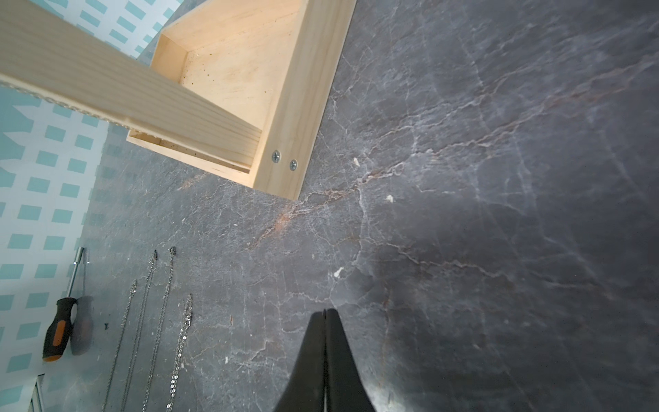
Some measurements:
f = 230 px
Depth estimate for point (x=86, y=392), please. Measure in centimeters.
32.4
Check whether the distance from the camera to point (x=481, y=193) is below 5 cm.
No
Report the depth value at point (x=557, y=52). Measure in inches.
3.6
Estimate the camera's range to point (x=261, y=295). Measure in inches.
6.4
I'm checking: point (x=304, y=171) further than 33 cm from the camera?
No
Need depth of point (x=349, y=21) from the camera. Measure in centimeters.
16.1
